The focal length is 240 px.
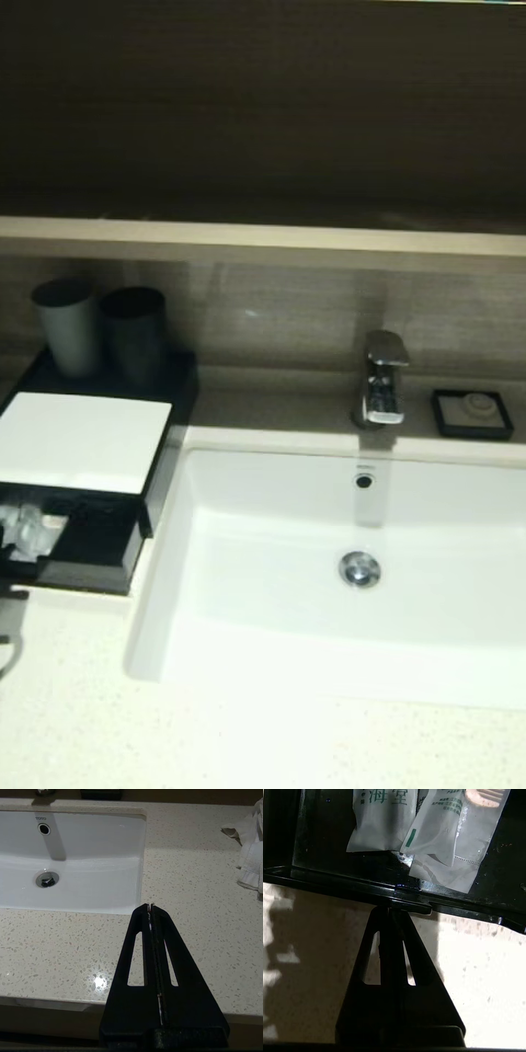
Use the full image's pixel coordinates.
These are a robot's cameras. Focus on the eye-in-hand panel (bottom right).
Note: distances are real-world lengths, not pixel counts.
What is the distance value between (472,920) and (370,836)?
0.091 meters

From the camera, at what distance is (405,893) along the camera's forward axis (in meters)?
0.150

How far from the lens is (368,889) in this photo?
0.141 m

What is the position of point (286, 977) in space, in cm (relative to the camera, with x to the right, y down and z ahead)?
(-8.0, 4.2, 16.6)

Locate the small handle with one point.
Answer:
[410, 907]

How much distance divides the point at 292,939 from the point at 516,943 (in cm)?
16.0

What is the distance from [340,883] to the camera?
14.3 centimetres

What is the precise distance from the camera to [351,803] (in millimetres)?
142

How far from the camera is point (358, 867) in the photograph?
151 mm

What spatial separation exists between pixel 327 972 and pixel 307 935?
0.031 metres

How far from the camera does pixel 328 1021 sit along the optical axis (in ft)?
0.586

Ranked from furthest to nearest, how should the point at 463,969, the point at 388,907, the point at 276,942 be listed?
the point at 463,969, the point at 276,942, the point at 388,907

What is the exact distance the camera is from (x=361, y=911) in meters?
0.162

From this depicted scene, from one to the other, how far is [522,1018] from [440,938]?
0.319ft

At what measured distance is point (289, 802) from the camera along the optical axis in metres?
0.133

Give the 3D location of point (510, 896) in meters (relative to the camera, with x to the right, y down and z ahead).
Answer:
(0.076, -0.016, 0.166)

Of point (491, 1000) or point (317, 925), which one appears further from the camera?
point (491, 1000)

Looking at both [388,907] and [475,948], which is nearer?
[388,907]
